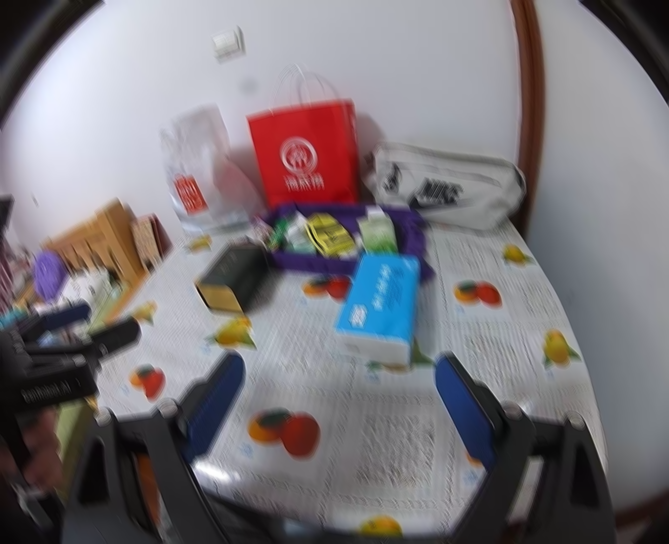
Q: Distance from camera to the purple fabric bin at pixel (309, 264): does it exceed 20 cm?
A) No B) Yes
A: B) Yes
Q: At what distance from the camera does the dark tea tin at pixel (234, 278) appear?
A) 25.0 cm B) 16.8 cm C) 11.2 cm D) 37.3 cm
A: D) 37.3 cm
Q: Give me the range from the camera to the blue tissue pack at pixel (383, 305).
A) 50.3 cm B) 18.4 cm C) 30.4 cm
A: C) 30.4 cm
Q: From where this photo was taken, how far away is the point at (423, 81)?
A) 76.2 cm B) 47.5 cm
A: B) 47.5 cm
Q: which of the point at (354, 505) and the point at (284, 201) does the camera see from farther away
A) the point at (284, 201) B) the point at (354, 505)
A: A) the point at (284, 201)
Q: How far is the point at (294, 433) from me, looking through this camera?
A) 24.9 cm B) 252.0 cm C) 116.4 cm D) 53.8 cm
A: A) 24.9 cm
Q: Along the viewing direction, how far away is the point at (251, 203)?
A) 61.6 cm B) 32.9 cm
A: A) 61.6 cm
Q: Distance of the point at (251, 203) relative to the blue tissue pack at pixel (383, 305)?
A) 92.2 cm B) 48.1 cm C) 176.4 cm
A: B) 48.1 cm
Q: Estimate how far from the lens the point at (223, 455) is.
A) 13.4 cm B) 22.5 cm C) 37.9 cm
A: B) 22.5 cm
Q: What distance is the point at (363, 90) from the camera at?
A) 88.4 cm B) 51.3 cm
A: B) 51.3 cm
